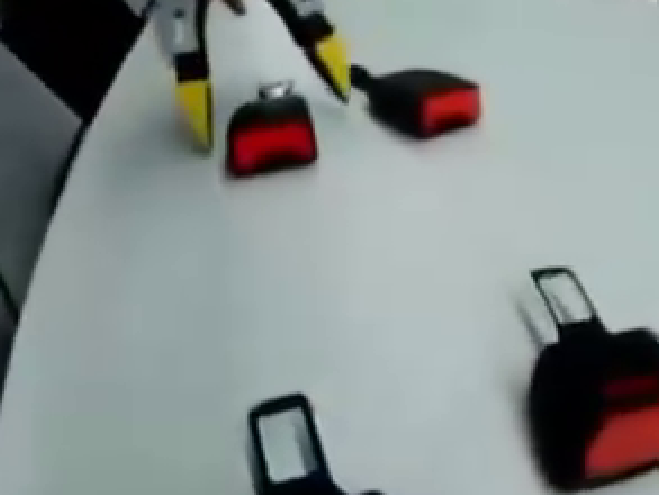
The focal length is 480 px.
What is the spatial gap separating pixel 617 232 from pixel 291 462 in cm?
19.6

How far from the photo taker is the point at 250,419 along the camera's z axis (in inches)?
5.79

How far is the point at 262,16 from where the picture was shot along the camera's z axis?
2.112 feet

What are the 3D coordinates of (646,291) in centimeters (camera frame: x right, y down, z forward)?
(14.5, 1.2, 18.4)

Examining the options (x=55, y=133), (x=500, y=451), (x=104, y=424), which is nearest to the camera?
(x=500, y=451)

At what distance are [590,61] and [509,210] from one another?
0.324 meters

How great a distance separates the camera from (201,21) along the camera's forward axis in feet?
0.962

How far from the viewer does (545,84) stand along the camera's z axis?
367 millimetres

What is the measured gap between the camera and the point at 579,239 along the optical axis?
0.698ft

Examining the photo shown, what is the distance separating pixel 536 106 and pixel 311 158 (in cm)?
18.6

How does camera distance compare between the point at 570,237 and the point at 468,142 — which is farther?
the point at 468,142

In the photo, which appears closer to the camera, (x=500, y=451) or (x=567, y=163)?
(x=500, y=451)

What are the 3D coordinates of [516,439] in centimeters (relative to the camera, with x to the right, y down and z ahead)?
(6.3, 6.1, 14.0)

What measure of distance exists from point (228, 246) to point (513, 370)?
144mm

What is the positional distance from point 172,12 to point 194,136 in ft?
0.318

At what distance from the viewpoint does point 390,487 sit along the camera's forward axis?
0.436 feet

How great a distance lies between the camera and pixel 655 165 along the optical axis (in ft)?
0.874

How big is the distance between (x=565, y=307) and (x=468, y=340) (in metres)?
0.047

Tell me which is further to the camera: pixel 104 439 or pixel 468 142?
pixel 468 142

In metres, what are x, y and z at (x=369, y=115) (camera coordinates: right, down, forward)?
(0.028, -0.094, 0.327)

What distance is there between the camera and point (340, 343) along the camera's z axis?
179 mm

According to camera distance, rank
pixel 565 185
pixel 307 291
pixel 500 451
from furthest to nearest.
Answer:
pixel 565 185
pixel 307 291
pixel 500 451

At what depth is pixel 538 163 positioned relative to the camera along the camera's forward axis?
26.7cm
